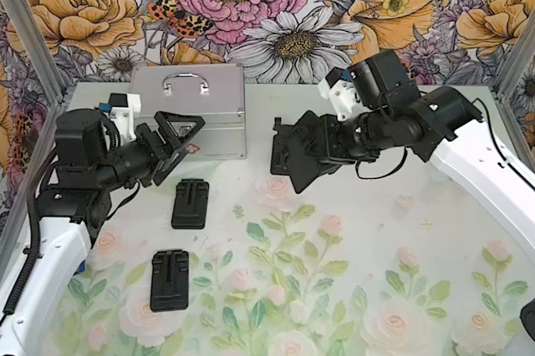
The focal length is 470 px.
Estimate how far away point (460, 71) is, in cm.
125.6
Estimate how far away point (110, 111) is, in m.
0.726
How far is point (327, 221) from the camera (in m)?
1.004
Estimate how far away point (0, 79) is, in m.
1.015
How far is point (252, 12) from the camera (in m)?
1.098
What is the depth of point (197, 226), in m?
0.986
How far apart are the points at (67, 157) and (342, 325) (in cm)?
56.9
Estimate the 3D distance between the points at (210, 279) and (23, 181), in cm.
53.7
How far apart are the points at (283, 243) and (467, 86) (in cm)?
70.5
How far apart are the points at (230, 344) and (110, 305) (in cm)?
23.6
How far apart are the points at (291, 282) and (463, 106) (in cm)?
51.8
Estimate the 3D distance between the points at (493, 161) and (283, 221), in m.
0.555
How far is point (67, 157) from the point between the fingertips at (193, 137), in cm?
22.3
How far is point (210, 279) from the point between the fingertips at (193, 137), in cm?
30.7
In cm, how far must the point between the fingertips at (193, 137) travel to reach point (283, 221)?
32.1
